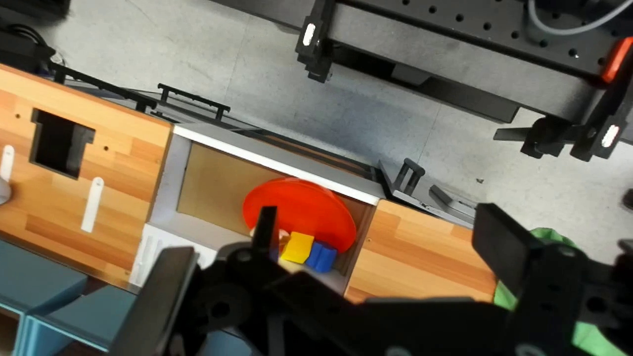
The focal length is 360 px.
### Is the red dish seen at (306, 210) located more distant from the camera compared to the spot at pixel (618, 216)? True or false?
False.

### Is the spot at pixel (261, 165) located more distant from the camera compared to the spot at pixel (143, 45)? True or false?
False.

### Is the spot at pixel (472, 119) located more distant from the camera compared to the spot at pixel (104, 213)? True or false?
True.

